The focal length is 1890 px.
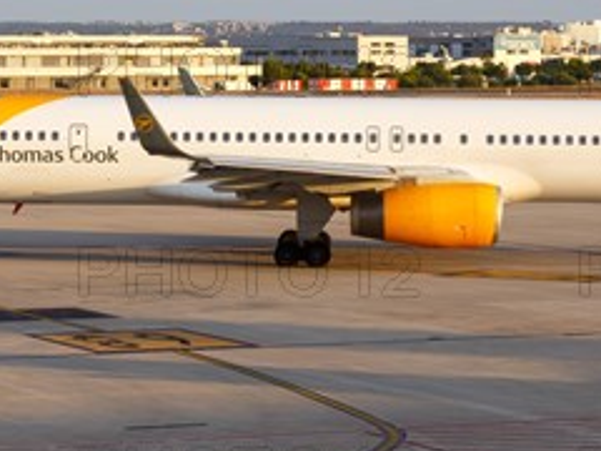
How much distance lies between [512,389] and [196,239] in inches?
860

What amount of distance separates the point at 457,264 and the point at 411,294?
209 inches

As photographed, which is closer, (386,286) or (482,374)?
(482,374)

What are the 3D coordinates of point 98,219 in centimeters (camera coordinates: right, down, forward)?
(-568, -18, 5346)

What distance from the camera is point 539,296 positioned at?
3667cm

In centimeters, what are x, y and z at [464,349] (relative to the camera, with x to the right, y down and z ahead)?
(260, 196, 3004)

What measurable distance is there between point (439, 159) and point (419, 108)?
5.19ft

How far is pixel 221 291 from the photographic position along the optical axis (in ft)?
121

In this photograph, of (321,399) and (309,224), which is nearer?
(321,399)

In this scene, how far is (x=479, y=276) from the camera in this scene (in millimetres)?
39734

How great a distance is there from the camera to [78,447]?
22.4m

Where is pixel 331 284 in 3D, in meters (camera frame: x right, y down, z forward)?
(0.63, 1.19, 38.31)

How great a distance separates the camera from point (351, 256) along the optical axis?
142ft

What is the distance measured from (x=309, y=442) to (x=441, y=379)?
482cm

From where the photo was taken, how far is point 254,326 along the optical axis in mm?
32341

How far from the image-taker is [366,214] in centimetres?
3930

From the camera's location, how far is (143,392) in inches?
1025

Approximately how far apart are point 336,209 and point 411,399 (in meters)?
15.4

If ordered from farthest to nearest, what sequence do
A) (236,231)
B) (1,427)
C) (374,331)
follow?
(236,231), (374,331), (1,427)

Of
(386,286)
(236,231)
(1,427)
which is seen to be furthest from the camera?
(236,231)

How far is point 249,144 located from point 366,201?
13.3ft

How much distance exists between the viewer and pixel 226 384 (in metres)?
26.7
